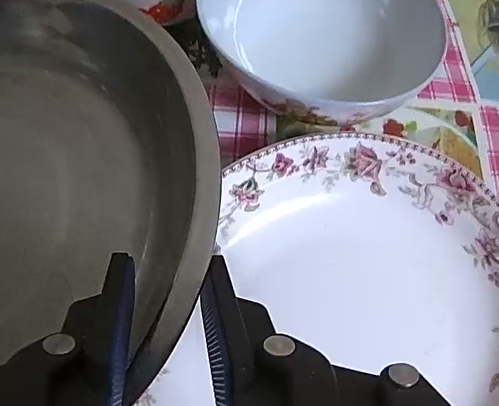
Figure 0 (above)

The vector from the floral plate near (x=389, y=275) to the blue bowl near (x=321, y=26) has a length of 13cm.
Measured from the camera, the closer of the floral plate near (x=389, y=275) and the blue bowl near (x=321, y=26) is the floral plate.
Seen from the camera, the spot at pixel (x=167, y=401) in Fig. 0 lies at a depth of 15cm.
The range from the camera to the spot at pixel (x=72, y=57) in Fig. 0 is 17cm.
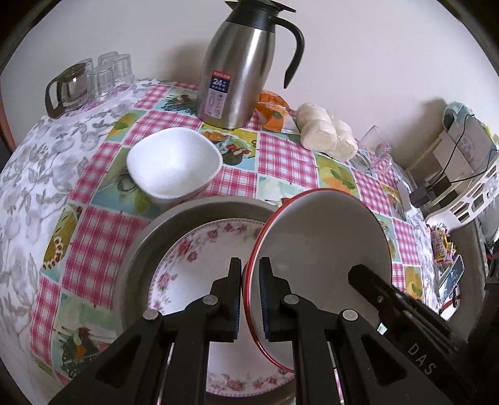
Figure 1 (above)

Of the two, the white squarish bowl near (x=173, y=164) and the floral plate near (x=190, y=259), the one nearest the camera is the floral plate.
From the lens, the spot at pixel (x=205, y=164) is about 25cm away.
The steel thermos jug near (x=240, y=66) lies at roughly 25cm from the camera.
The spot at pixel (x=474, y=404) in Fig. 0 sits 15cm from the camera.
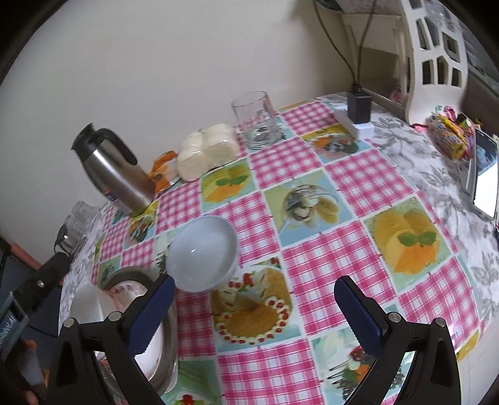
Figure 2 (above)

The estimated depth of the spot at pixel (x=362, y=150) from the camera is 31cm.
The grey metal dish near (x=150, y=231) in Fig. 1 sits 16cm from the camera.
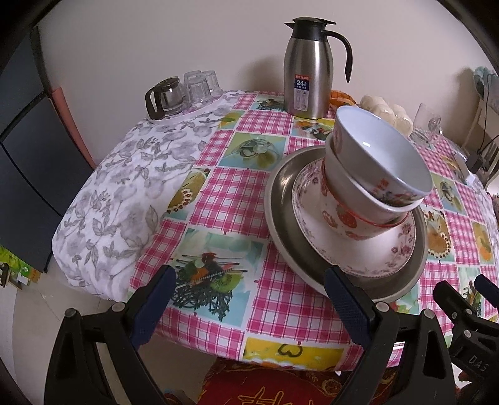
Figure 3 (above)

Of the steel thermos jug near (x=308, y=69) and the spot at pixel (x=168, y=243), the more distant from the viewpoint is the steel thermos jug near (x=308, y=69).
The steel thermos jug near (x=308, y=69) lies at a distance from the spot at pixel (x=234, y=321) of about 50cm.
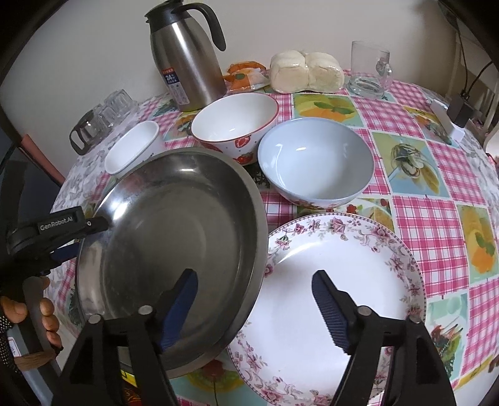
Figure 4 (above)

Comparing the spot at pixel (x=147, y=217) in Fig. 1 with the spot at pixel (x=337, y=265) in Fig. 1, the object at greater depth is the spot at pixel (x=147, y=217) in Fig. 1.
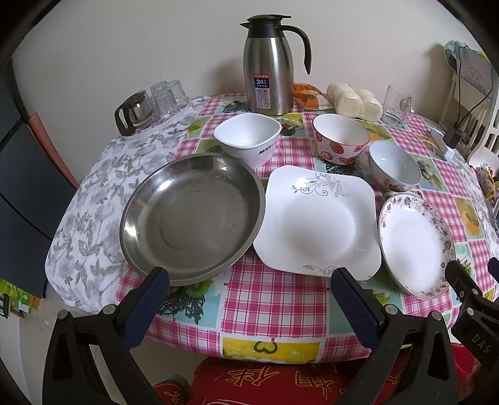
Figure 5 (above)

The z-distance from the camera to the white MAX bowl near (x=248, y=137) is 38cm.
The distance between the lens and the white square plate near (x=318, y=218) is 27cm.
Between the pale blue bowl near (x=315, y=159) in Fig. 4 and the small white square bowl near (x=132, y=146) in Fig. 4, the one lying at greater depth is the small white square bowl.
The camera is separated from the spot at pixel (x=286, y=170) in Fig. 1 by 34cm.
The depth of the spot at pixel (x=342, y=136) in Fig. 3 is 12cm.
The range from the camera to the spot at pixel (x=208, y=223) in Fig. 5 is 29cm.
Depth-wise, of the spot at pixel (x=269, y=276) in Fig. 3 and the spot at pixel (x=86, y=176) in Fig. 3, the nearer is the spot at pixel (x=269, y=276) in Fig. 3.
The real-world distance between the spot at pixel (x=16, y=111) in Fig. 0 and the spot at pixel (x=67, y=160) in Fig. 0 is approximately 4cm.
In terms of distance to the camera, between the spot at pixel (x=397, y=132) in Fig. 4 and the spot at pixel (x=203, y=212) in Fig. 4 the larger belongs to the spot at pixel (x=397, y=132) in Fig. 4.
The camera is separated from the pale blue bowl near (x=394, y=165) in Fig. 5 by 29cm.
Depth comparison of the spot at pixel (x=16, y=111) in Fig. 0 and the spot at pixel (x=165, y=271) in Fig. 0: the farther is the spot at pixel (x=16, y=111) in Fig. 0.
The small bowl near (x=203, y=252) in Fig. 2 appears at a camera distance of 29cm.
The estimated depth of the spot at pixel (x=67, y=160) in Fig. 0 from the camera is 16cm.
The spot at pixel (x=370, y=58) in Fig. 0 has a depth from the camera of 20cm.
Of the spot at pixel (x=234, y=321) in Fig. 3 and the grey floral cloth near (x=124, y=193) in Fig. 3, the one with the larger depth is the grey floral cloth near (x=124, y=193) in Fig. 3.
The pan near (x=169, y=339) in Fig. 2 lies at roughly 19cm from the camera.
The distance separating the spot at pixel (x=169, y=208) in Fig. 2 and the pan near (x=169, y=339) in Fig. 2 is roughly 29cm.
